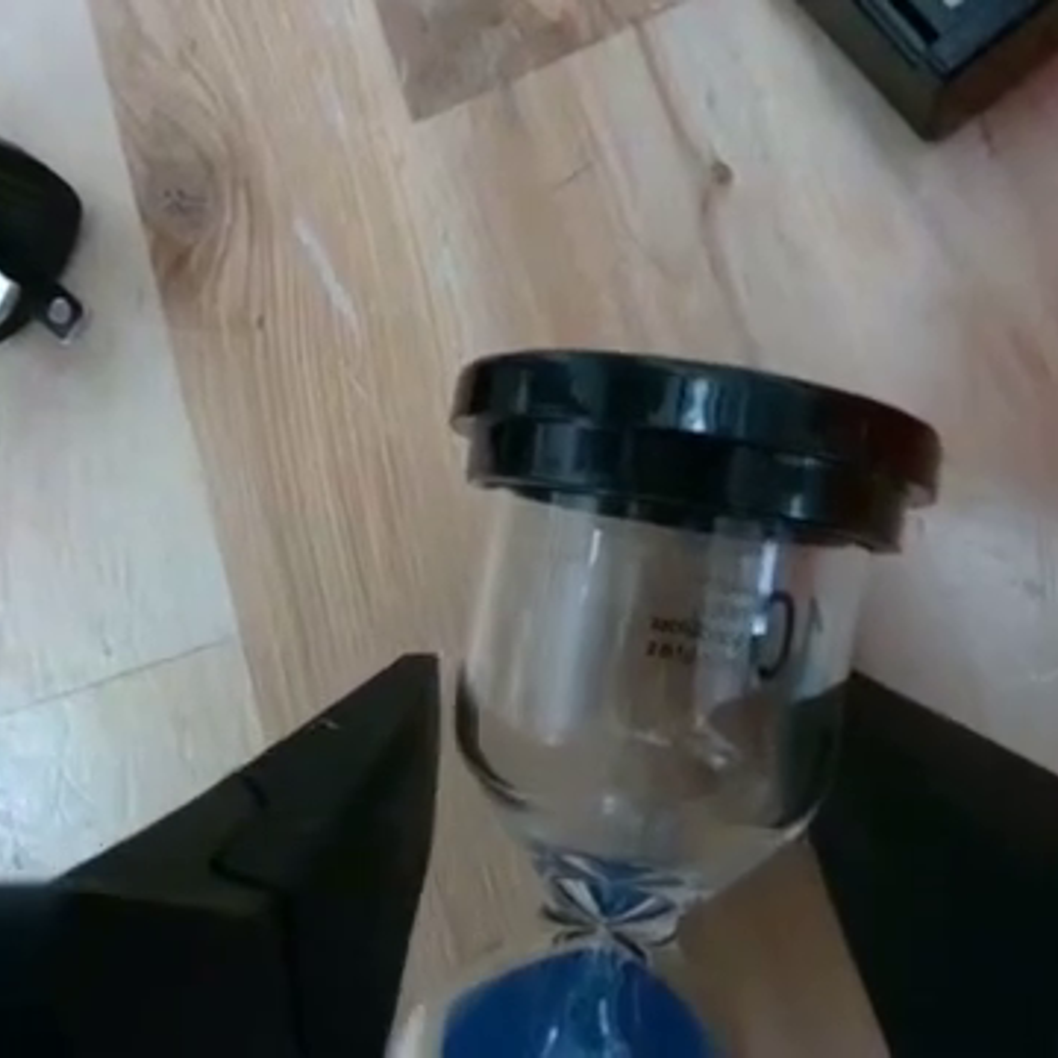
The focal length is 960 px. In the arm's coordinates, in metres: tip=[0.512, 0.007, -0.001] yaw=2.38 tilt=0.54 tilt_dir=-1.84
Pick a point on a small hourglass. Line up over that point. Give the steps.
Small hourglass: at (706, 486)
Where the gripper would land: (619, 694)
Gap right in the picture ≈ 0.013 m
Gap up in the picture ≈ 0.019 m
Picture right, in the arm's axes = (cos(yaw), sin(yaw)) = (cos(2.38), sin(2.38)) = (-0.724, 0.690)
Picture up, in the arm's axes = (-sin(yaw), cos(yaw)) = (-0.690, -0.724)
Move = gap right × picture right + gap up × picture up = 0.013 × (-0.724, 0.690) + 0.019 × (-0.690, -0.724) = (-0.023, -0.005) m
Target = tip + move = (0.512, 0.007) + (-0.023, -0.005) = (0.489, 0.002) m
Length of the move = √((-0.023)² + (-0.005)²) = 0.024 m
Already lined up (within 0.02 m)? 0.024 ≥ 0.02, so no
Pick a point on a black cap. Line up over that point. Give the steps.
Black cap: at (653, 439)
Where the gripper would land: (619, 694)
Gap right in the picture ≈ 0.009 m
Gap up in the picture ≈ 0.022 m
Picture right, in the arm's axes = (cos(yaw), sin(yaw)) = (cos(2.38), sin(2.38)) = (-0.724, 0.690)
Picture up, in the arm's axes = (-sin(yaw), cos(yaw)) = (-0.690, -0.724)
Move = gap right × picture right + gap up × picture up = 0.009 × (-0.724, 0.690) + 0.022 × (-0.690, -0.724) = (-0.022, -0.010) m
Target = tip + move = (0.512, 0.007) + (-0.022, -0.010) = (0.490, -0.003) m
Length of the move = √((-0.022)² + (-0.010)²) = 0.024 m
Already lined up (within 0.02 m)? 0.024 ≥ 0.02, so no
